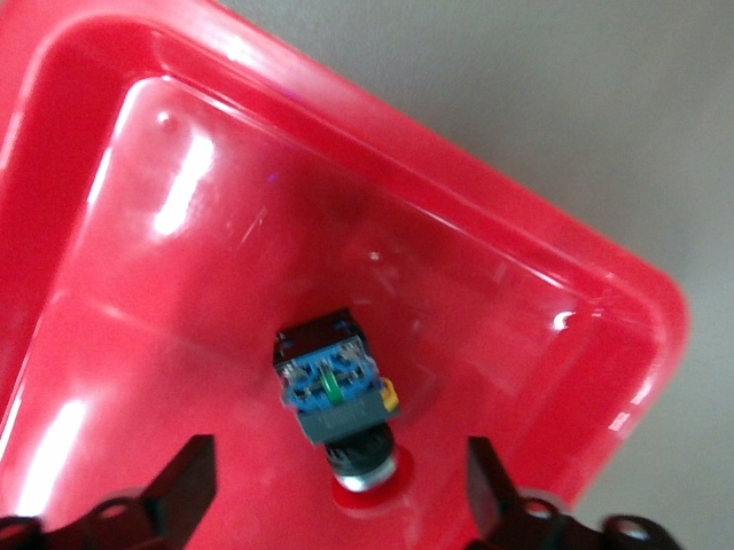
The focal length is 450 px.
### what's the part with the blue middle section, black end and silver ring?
a push button switch

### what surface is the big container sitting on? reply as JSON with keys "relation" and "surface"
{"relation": "on", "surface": "plain grey surface"}

### In this picture, how far from the camera is the red tray @ (103, 298)? Use millimetres. A rough figure will do.
165 mm

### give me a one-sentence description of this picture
A push button switch lies in a shiny red tray on a grey surface, with two black gripper fingers at the bottom edge of the view.

